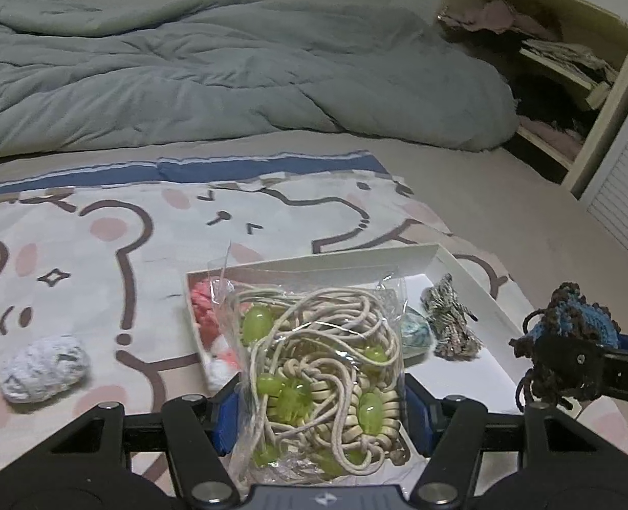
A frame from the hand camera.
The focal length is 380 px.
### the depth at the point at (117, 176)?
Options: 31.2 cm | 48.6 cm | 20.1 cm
48.6 cm

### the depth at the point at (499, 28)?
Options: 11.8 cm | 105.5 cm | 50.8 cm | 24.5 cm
105.5 cm

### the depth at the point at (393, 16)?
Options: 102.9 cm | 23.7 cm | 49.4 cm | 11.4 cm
102.9 cm

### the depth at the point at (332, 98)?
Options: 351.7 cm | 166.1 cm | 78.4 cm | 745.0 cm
78.4 cm

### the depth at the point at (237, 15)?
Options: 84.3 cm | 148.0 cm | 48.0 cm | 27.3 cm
84.3 cm

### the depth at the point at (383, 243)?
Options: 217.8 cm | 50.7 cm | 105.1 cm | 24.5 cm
50.7 cm

